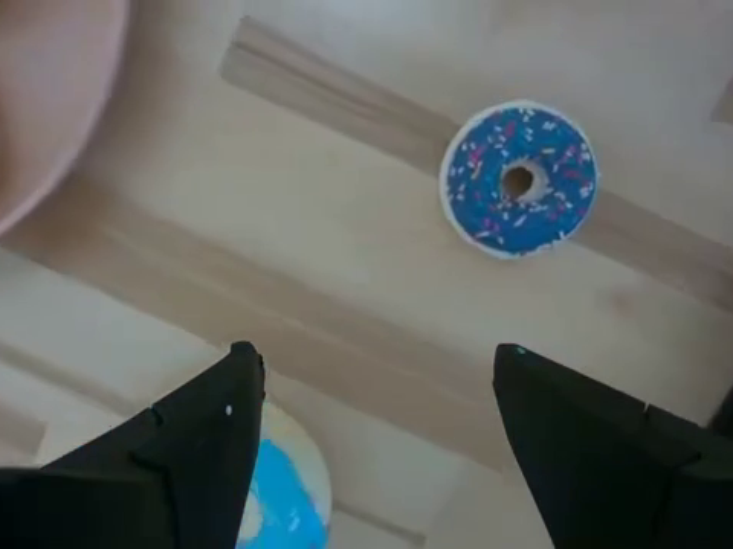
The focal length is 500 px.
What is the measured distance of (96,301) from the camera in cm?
17.3

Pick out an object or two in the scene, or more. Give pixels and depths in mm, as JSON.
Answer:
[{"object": "small blue sprinkled donut", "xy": [516, 177], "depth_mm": 159}]

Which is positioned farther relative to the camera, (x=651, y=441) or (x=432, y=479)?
(x=432, y=479)

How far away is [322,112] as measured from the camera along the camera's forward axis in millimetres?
164

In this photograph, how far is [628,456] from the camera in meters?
0.067

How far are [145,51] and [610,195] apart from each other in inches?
6.41

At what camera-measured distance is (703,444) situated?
0.213ft

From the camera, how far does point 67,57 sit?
152 mm

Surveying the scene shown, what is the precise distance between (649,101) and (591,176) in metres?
0.035

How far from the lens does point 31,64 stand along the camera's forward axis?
15.3 cm

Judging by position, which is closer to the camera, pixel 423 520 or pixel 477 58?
pixel 477 58

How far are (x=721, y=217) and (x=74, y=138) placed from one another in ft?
0.696

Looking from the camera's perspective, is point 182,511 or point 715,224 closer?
point 182,511

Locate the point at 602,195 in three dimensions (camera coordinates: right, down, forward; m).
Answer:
(0.078, -0.026, 0.169)

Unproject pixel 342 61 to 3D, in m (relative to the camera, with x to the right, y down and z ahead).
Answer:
(-0.008, -0.070, 0.162)

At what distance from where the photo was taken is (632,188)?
6.67 inches

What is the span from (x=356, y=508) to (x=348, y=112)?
14.4 cm

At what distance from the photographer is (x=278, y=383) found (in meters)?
0.178
